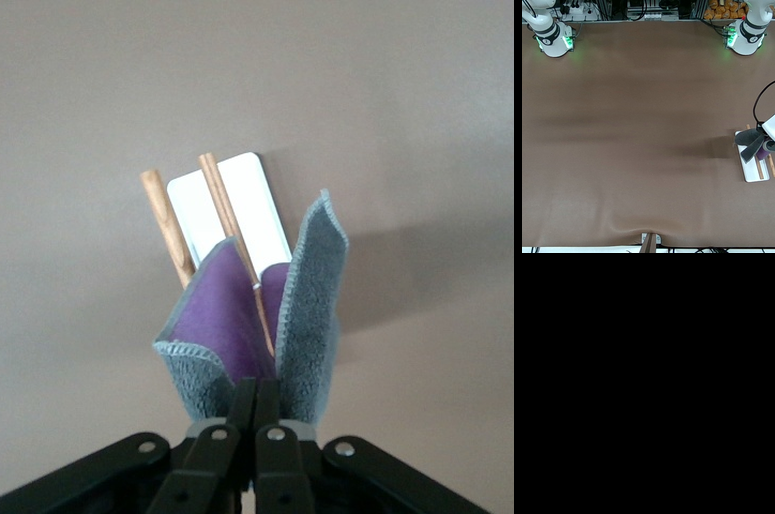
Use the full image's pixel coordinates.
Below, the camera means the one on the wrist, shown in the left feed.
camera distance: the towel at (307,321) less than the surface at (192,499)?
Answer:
no
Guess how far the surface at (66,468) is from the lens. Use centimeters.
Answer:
10.3cm
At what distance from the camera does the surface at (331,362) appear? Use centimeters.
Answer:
16.8cm
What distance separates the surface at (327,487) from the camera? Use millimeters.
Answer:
106mm
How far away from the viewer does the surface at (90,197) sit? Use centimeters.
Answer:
48.3cm
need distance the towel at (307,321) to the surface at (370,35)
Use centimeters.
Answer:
34.8cm
